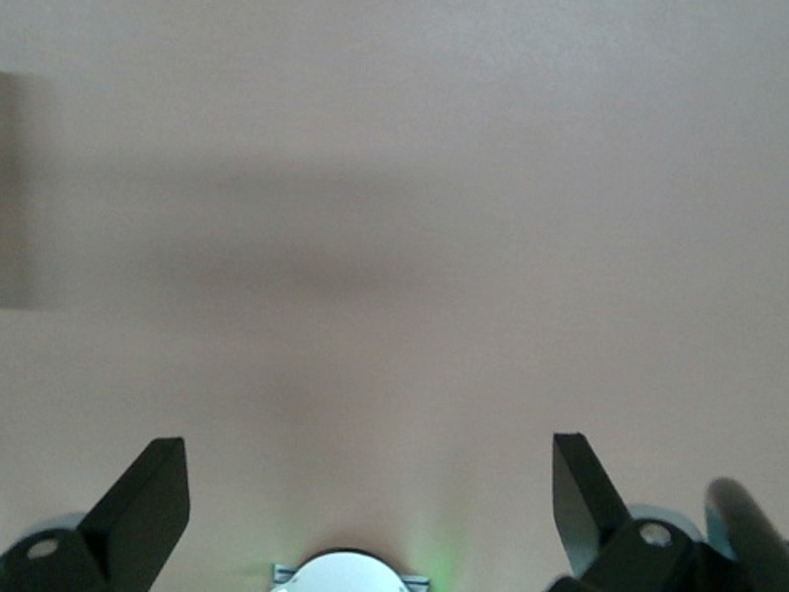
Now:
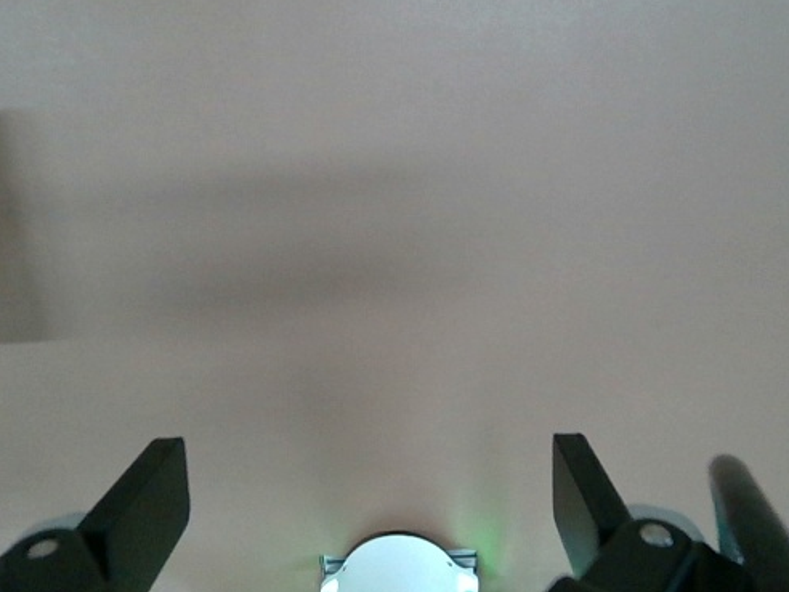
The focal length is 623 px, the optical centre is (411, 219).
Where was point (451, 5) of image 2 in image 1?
[483, 37]
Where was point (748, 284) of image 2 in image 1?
[733, 350]
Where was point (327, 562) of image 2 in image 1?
[278, 571]
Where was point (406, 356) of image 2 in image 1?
[388, 375]
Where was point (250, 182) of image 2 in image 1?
[259, 180]
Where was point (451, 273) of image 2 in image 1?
[444, 299]
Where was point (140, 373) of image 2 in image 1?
[119, 354]
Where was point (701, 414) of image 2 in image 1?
[670, 472]
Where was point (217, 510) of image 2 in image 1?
hidden
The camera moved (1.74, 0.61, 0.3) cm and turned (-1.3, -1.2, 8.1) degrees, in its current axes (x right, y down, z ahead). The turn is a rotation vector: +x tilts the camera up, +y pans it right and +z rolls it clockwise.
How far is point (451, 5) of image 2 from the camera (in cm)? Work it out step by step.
Match in image 1: (483, 37)
Lens distortion: small
Without the rotation = (483, 37) rotated by (1.3, 1.2, -8.1) degrees = (469, 12)
Shift in x = 469 - 451 = 18 px
Pixels from centre = 469 - 411 = 58 px
Depth = (focal length * move right - pixels from centre * move ahead) / shift = (623 * 1.74 - 58 * 0.3) / 18 = (1084.02 - 17.4) / 18 = 1066.62 / 18 = 59.3 cm
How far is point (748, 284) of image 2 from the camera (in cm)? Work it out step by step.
Match in image 1: (733, 350)
Lens distortion: small
Without the rotation = (733, 350) rotated by (1.3, 1.2, -8.1) degrees = (763, 289)
Shift in x = 763 - 748 = 15 px
Pixels from centre = 763 - 411 = 352 px
Depth = (focal length * move right - pixels from centre * move ahead) / shift = (623 * 1.74 - 352 * 0.3) / 15 = (1084.02 - 105.6) / 15 = 978.42 / 15 = 65.2 cm
